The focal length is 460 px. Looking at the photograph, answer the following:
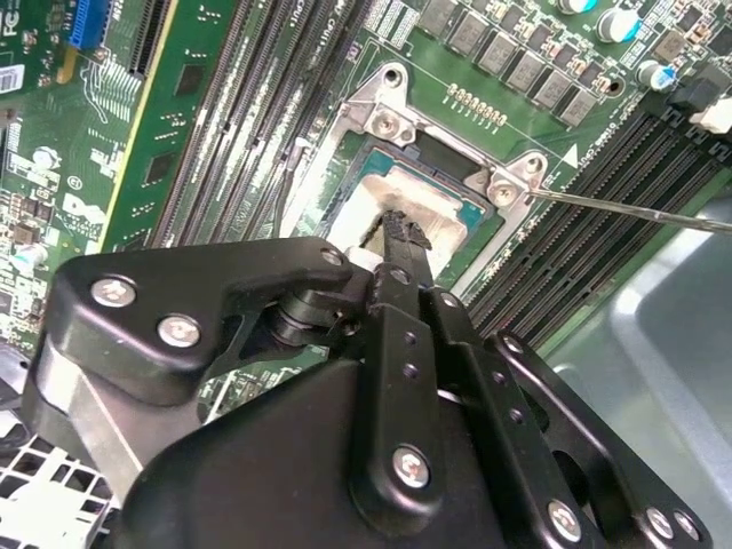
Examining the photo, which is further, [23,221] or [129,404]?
[23,221]

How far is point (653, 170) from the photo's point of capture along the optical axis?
0.153 meters

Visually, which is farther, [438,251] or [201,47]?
[438,251]

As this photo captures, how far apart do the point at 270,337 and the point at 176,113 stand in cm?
7.4

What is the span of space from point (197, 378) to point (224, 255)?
31 mm

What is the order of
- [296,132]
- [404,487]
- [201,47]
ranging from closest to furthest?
[404,487]
[201,47]
[296,132]

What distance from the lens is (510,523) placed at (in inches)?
2.65

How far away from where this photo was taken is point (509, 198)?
0.502ft

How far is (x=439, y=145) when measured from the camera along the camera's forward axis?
0.150 metres

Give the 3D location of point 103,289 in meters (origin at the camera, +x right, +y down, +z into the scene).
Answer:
(-0.039, 0.003, 0.068)

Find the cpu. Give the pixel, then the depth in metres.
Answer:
(432, 214), 0.157 metres

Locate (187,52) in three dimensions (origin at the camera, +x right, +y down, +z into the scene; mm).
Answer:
(-46, -58, 118)

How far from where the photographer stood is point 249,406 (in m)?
0.067

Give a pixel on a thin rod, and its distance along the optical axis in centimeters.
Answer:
(623,207), 11.5 centimeters

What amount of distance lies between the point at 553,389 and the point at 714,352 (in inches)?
2.86

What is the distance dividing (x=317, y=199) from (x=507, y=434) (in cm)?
10.8

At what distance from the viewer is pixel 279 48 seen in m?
0.136

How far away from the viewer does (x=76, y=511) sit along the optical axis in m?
0.229

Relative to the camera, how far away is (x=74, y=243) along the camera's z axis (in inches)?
7.00
